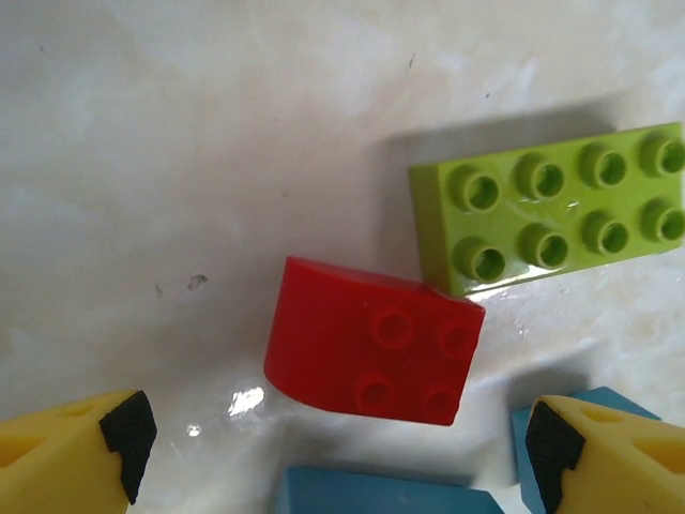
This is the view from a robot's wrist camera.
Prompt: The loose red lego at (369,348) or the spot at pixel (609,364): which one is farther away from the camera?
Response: the spot at pixel (609,364)

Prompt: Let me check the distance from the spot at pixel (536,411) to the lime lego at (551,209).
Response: 46 mm

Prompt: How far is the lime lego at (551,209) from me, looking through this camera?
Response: 99 mm

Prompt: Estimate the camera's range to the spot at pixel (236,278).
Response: 108 mm

